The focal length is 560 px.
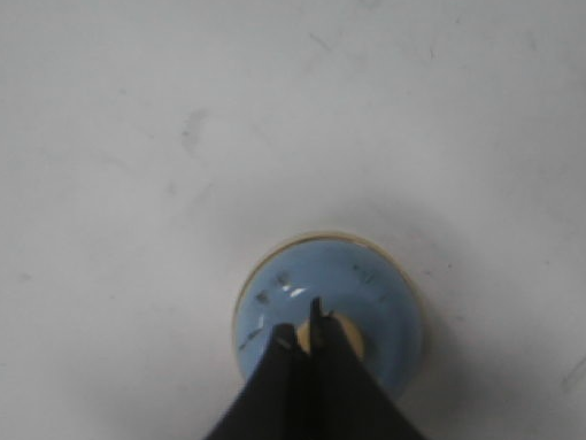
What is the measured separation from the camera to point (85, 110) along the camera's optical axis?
203mm

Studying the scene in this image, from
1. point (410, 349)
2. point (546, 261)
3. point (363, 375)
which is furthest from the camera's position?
point (546, 261)

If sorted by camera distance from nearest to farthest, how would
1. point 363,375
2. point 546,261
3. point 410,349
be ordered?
point 363,375
point 410,349
point 546,261

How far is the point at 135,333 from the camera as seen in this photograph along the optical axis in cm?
20.0

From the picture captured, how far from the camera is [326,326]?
0.111 metres

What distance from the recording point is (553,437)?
19.5 centimetres

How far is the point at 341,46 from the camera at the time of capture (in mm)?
201

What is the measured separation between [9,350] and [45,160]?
6.8cm

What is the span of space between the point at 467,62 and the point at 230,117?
0.282 ft

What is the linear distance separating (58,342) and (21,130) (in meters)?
0.076

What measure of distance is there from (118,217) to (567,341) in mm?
161

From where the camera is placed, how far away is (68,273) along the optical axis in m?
0.201

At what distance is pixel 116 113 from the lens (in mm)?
202

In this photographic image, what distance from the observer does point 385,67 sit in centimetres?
20.0

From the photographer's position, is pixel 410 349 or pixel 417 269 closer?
pixel 410 349

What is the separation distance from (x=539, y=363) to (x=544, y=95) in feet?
0.304

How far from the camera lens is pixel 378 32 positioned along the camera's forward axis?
20.1 centimetres

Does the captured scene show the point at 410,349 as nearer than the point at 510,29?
Yes

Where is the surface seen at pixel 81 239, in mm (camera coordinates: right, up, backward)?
(-75, -7, -201)

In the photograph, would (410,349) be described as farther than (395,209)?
No

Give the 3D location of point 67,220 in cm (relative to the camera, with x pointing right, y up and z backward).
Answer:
(-8.0, 0.0, -20.2)

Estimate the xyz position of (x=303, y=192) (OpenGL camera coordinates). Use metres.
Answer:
(0.004, 0.010, -0.199)

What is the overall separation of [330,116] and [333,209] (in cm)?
3.3
